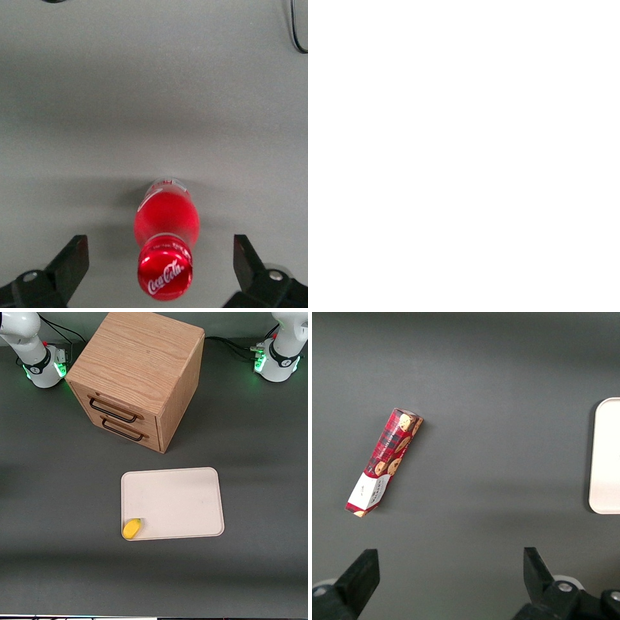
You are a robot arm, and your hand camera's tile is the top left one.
> depth check: the bottle located at (164,247) vs the spot at pixel (198,194), which is farther
spot at pixel (198,194)
> depth from camera for the spot at pixel (9,245)
[meters] Leave out the unit.
0.300
> 0.2 meters: is the spot at pixel (190,266) farther than that from the camera? True or false?
False.
> I want to know how far the spot at pixel (73,288) is from the bottle located at (164,247). [meters] Leave out the unit.
0.052
